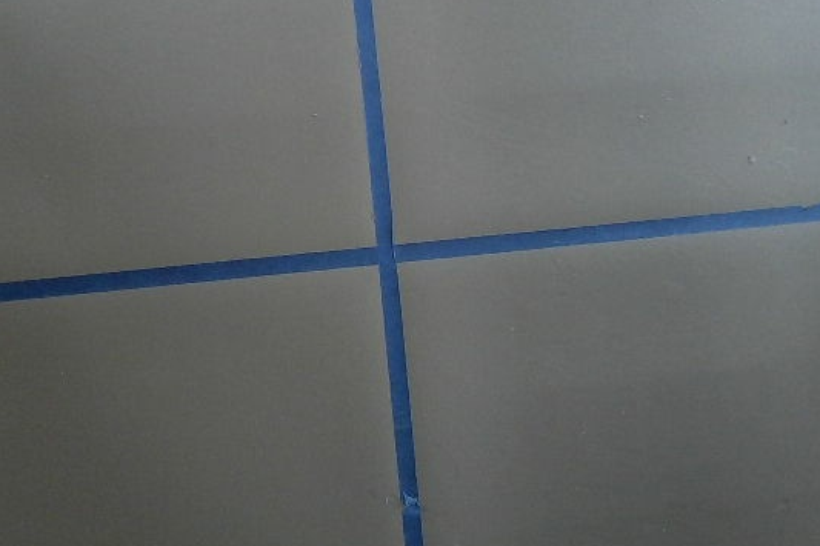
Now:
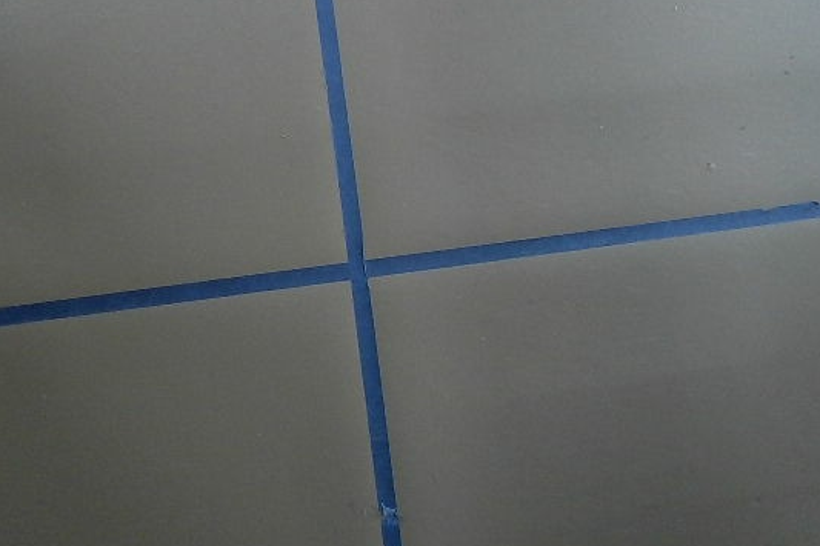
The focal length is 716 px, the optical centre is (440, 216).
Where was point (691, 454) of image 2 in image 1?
[719, 453]
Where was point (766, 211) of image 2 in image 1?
[806, 208]
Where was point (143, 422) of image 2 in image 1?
[163, 402]
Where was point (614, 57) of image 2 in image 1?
[656, 44]
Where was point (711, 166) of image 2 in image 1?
[752, 160]
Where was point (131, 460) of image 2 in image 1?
[150, 441]
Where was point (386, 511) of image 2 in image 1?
[408, 500]
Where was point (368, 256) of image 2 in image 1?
[397, 240]
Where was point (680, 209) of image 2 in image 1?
[718, 204]
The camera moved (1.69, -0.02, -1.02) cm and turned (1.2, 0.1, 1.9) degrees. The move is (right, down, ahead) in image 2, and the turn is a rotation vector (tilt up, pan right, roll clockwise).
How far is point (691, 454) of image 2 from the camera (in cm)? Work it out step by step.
Same point in image 1: (719, 453)
Lens distortion: small
Without the rotation = (719, 453) rotated by (-1.2, -0.1, -1.9) degrees = (728, 460)
Parallax in x = 728 − 691 = 37 px
Pixels from centre = 728 − 440 = 288 px
Depth = (focal length × move right − pixels from centre × move ahead) / parallax = (716 × 1.69 − 288 × (-1.02)) / 37 = (1210.04 − (-293.76)) / 37 = 1503.8 / 37 = 40.6 cm
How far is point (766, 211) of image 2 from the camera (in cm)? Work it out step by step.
Same point in image 1: (806, 208)
Lens distortion: small
Without the rotation = (806, 208) rotated by (-1.2, -0.1, -1.9) degrees = (804, 211)
Parallax in x = 804 − 766 = 38 px
Pixels from centre = 804 − 440 = 364 px
Depth = (focal length × move right − pixels from centre × move ahead) / parallax = (716 × 1.69 − 364 × (-1.02)) / 38 = (1210.04 − (-371.28)) / 38 = 1581.32 / 38 = 41.6 cm
